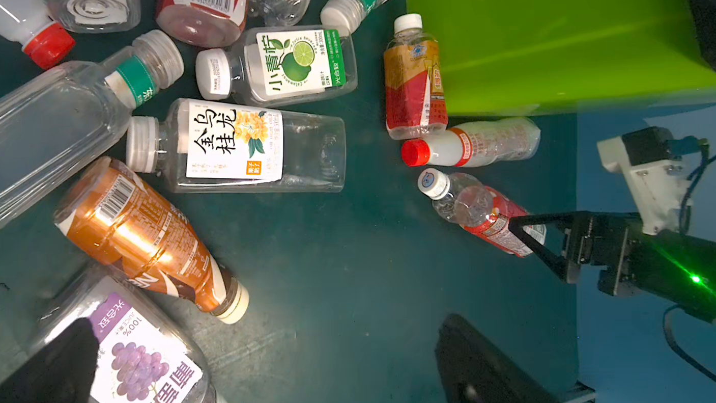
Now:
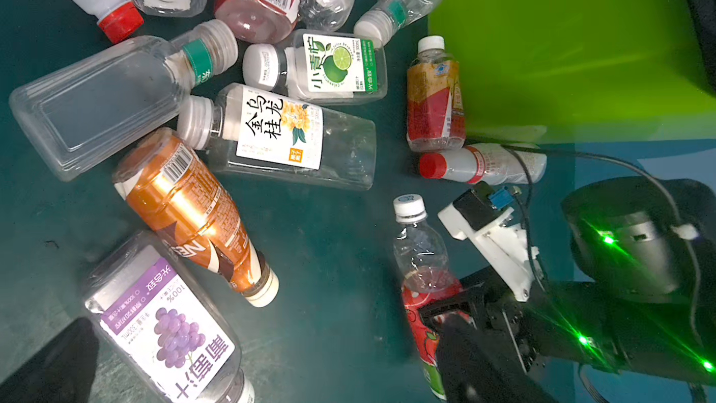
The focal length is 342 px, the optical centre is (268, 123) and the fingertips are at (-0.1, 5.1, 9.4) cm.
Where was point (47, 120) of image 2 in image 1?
out of view
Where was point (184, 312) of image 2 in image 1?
[143, 344]
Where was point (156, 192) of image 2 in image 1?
[98, 228]
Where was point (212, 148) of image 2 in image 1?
[162, 169]
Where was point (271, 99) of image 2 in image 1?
[223, 111]
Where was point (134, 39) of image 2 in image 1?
[60, 66]
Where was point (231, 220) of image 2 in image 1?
[184, 247]
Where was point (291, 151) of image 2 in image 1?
[249, 164]
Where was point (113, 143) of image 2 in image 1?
[42, 186]
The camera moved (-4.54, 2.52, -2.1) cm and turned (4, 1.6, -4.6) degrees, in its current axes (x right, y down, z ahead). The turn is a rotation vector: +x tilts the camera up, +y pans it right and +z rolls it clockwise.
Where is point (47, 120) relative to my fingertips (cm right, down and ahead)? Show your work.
Match in image 1: out of view, so can't triangulate
Depth by eye ≈ 19.7 cm
Right of the camera = (x - centre x) · depth / focal length = (47 - 268) · 19.7 / 342 = -12.7 cm
Down from the camera = (y - centre y) · depth / focal length = (120 - 123) · 19.7 / 342 = -0.2 cm
Offset = (right, down, depth) - fingertips = (-12.7, -0.2, 19.7) - (-0.1, 5.1, 9.4) = (-12.6, -5.3, 10.3) cm
Would the fingertips close on that exact spot? no
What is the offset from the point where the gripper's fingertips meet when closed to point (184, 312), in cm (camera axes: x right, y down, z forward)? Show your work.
Match in image 1: (143, 344)
Lens distortion: small
Corrected for the turn = (143, 344) rotated by (-4, -1.6, 4.6) degrees = (106, 370)
Parallax in x = 106 - 184 = -78 px
Pixels from centre = 106 - 268 = -162 px
Depth = (focal length · move right - pixels from centre · move ahead) / parallax = (342 · (-4.54) - (-162) · (-2.1)) / (-78) = (-1552.68 - 340.2) / (-78) = -1892.88 / (-78) = 24.3 cm
Right of the camera ≈ -5.9 cm
Down from the camera ≈ 12.5 cm
Offset = (right, down, depth) - fingertips = (-5.9, 12.5, 24.3) - (-0.1, 5.1, 9.4) = (-5.8, 7.4, 14.9) cm
Would the fingertips close on that exact spot? no
